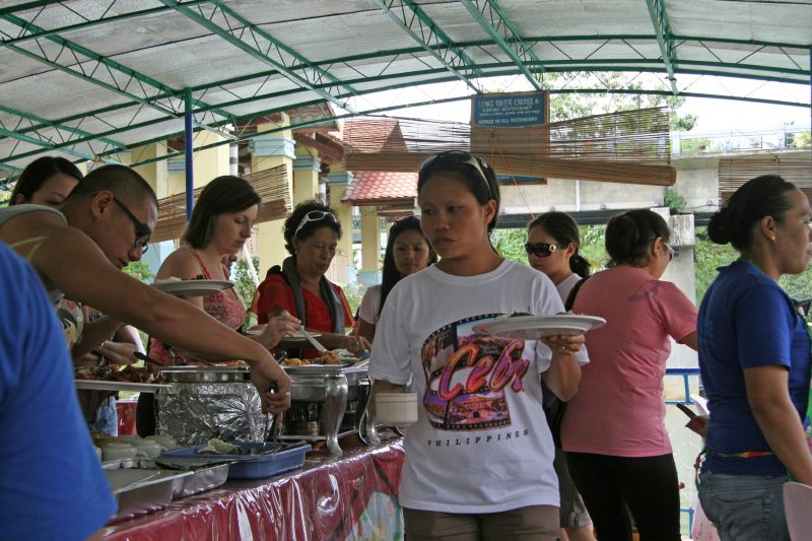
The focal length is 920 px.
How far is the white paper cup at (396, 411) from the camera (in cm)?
196.8
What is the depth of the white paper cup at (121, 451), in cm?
209.2
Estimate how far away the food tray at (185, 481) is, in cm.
203.7
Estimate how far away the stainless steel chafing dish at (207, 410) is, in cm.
249.2
